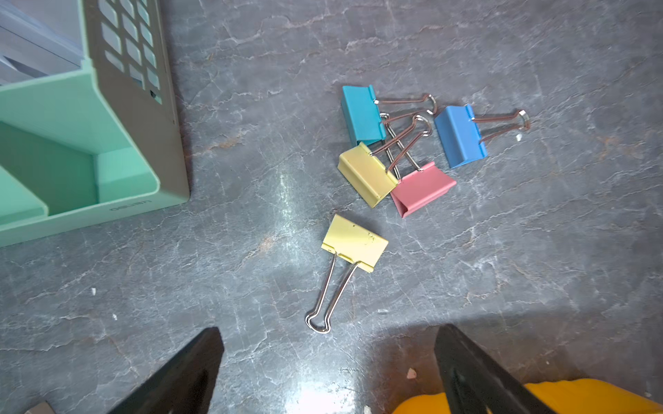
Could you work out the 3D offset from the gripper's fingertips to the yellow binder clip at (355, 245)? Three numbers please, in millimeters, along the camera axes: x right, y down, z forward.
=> (23, -17, 108)
